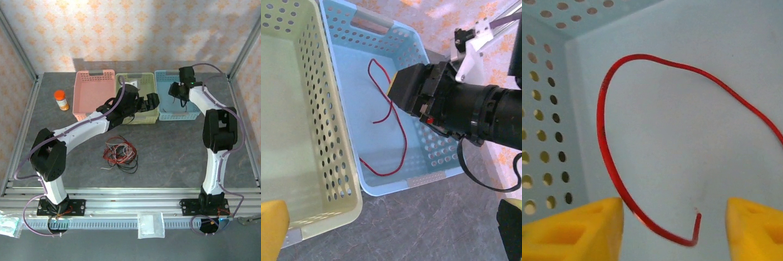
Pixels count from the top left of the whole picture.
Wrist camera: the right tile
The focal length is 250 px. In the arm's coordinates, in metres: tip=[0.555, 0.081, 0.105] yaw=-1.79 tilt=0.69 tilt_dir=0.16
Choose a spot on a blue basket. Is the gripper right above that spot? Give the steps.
Blue basket: at (522, 113)
Where the gripper would land: (708, 188)
Gap right in the image ≈ -0.111 m
Gap up in the image ≈ 0.049 m
Image right, in the arm's axes = (cos(yaw), sin(yaw)) = (cos(-1.79), sin(-1.79)) = (-0.217, -0.976)
Image up, in the arm's axes = (-sin(yaw), cos(yaw)) = (0.976, -0.217)
Move = gap right · image right + gap up · image up = -0.111 · (-0.217, -0.976) + 0.049 · (0.976, -0.217) = (0.072, 0.098) m
New position = tip + move = (0.555, 0.081) + (0.072, 0.098) = (0.627, 0.179) m
Length of the move = √(0.072² + 0.098²) = 0.122 m
Lined up (within 0.02 m)? 0.122 ≥ 0.02, so no
